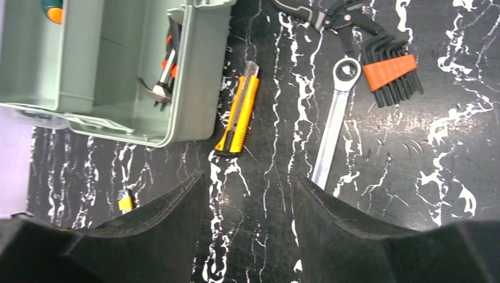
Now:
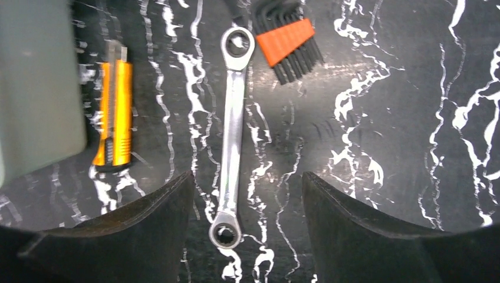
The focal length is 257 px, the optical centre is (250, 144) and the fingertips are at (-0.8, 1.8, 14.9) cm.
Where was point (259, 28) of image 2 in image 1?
[367, 60]
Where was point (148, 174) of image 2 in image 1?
[252, 164]
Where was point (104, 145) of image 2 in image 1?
[226, 135]
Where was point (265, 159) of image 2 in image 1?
[354, 169]
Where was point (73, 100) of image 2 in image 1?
[213, 101]
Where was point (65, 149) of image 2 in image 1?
[199, 133]
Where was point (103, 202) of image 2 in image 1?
[212, 181]
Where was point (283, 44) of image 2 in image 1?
[386, 74]
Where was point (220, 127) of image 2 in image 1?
[319, 136]
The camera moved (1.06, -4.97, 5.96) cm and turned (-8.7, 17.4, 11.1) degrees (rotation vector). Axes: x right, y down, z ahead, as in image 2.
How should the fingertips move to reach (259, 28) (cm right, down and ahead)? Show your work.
In image 1: (367, 60)
Lens distortion: small
With the camera's turn undone = (367, 60) rotated by (8.7, -17.4, -11.1) degrees = (266, 9)
Disparity in y = 9 − 28 = -19 px
Pixels from centre = 9 − 144 = -135 px
Depth = (focal length × move down − pixels from centre × move ahead) / disparity = (257 × (-4.97) − (-135) × 5.96) / (-19) = (-1277.29 − (-804.6)) / (-19) = -472.69 / (-19) = 24.9 cm
Right of the camera = (x − centre x) × depth / focal length = (259 − 250) × 24.9 / 257 = 0.9 cm
Down from the camera = (y − centre y) × depth / focal length = (28 − 144) × 24.9 / 257 = -11.2 cm
From the fingertips = (right, down, depth) − fingertips = (0.9, -11.2, 24.9) − (-0.8, 1.8, 14.9) = (1.7, -13.0, 10.0) cm
Between the fingers? no
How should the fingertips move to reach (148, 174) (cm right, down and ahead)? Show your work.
In image 1: (252, 164)
Lens distortion: small
With the camera's turn undone = (252, 164) rotated by (8.7, -17.4, -11.1) degrees = (172, 132)
Disparity in y = 132 − 174 = -42 px
Pixels from centre = 132 − 144 = -12 px
Depth = (focal length × move down − pixels from centre × move ahead) / disparity = (257 × (-4.97) − (-12) × 5.96) / (-42) = (-1277.29 − (-71.52)) / (-42) = -1205.77 / (-42) = 28.7 cm
Right of the camera = (x − centre x) × depth / focal length = (148 − 250) × 28.7 / 257 = -11.4 cm
Down from the camera = (y − centre y) × depth / focal length = (174 − 144) × 28.7 / 257 = 3.4 cm
From the fingertips = (right, down, depth) − fingertips = (-11.4, 3.4, 28.7) − (-0.8, 1.8, 14.9) = (-10.6, 1.6, 13.8) cm
Between the fingers? no
